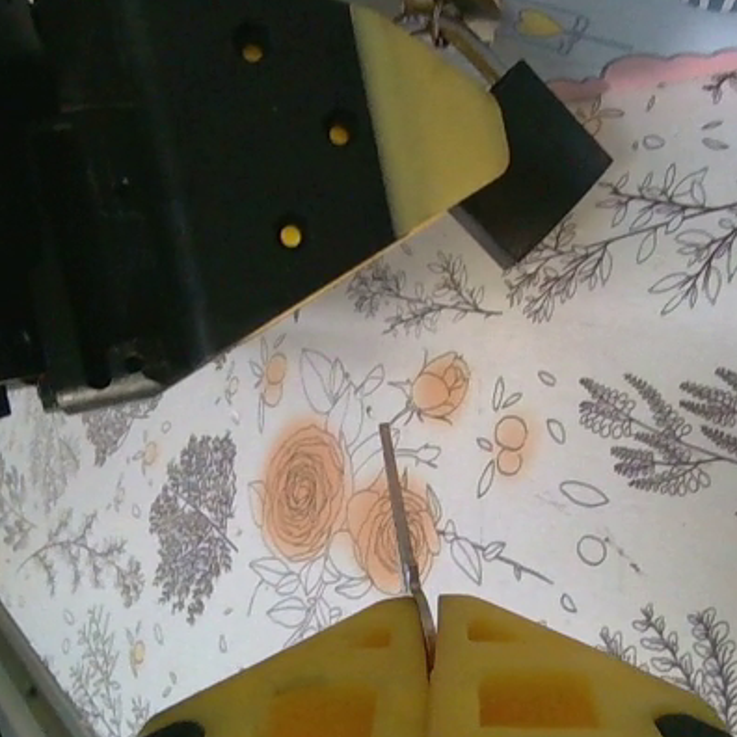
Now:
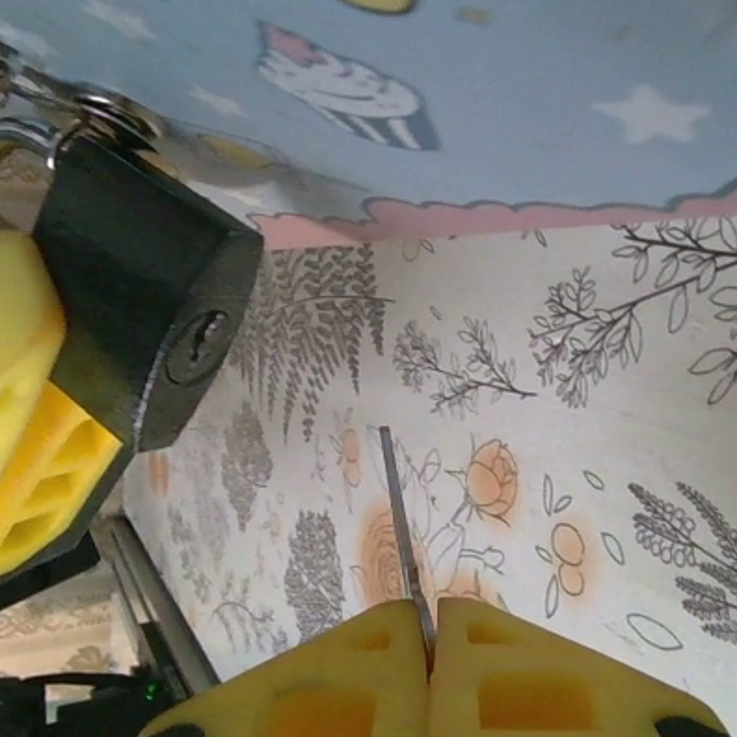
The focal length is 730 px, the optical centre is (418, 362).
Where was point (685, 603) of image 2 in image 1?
[617, 467]
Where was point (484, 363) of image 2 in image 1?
[452, 290]
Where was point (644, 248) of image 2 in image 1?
[625, 201]
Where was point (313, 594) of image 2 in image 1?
[190, 517]
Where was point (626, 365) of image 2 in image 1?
[593, 288]
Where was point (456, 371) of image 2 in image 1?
[420, 297]
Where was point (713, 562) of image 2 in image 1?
[647, 432]
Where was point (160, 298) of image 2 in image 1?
moved
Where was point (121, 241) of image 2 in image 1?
moved
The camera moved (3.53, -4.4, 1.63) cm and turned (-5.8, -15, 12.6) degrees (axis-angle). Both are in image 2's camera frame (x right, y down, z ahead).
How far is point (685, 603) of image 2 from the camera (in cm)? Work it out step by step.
Match in image 1: (617, 467)
Lens distortion: small
With the camera's turn undone = (617, 467) rotated by (5.8, 15, -12.6) degrees = (853, 327)
Parallax in y = 327 − 603 = -276 px
Pixels from centre = 327 − 362 = -35 px
Depth = (focal length × move down − pixels from centre × move ahead) ÷ parallax = (730 × (-4.4) − (-35) × 1.63) ÷ (-276) = (-3212 − (-57.05)) ÷ (-276) = -3154.95 ÷ (-276) = 11.4 cm
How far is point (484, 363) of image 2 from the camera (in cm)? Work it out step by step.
Match in image 1: (452, 290)
Lens distortion: small
With the camera's turn undone = (452, 290) rotated by (5.8, 15, -12.6) degrees = (625, 182)
Parallax in y = 182 − 363 = -181 px
Pixels from centre = 182 − 362 = -180 px
Depth = (focal length × move down − pixels from centre × move ahead) ÷ parallax = (730 × (-4.4) − (-180) × 1.63) ÷ (-181) = (-3212 − (-293.4)) ÷ (-181) = -2918.6 ÷ (-181) = 16.1 cm
